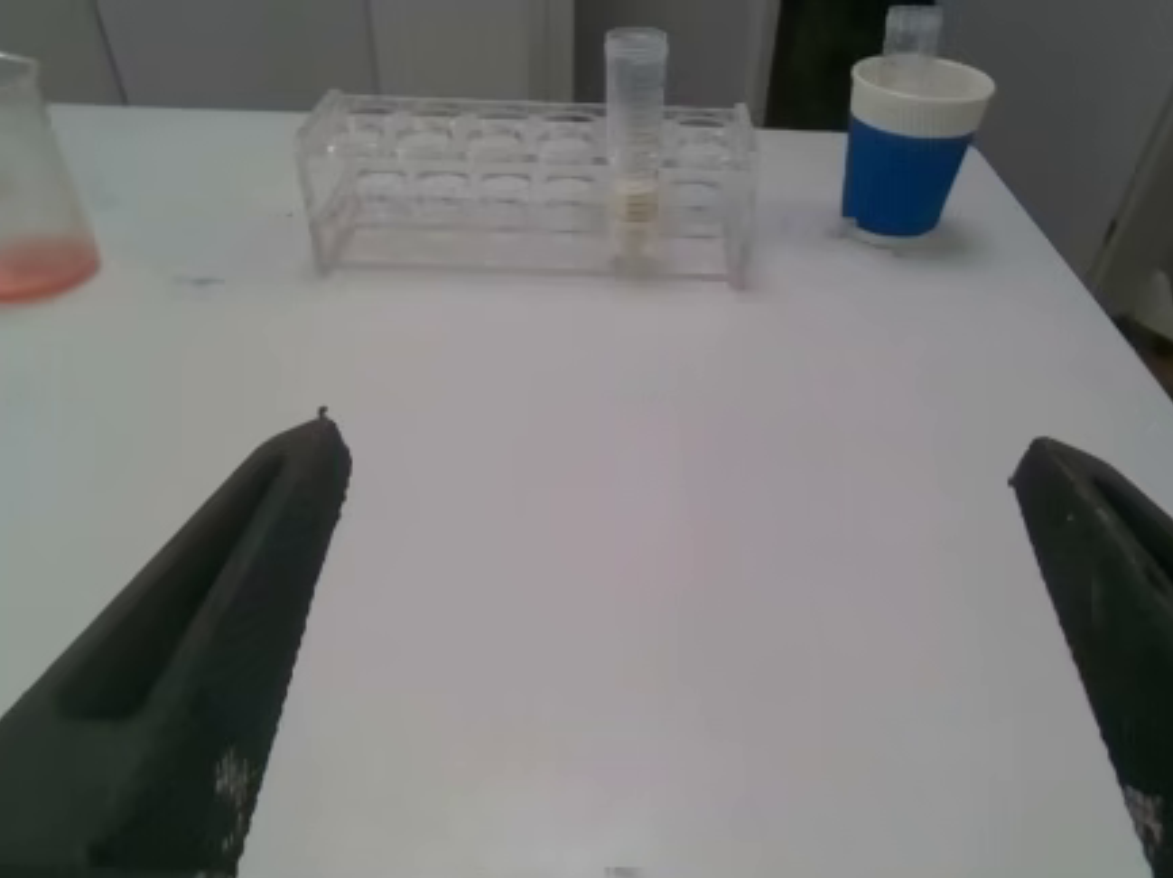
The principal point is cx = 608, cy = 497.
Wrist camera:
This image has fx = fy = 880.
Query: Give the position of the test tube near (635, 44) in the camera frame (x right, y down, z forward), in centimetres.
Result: 1.3, -22.3, 43.2
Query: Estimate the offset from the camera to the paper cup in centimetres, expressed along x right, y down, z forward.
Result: 16.6, -20.8, 46.7
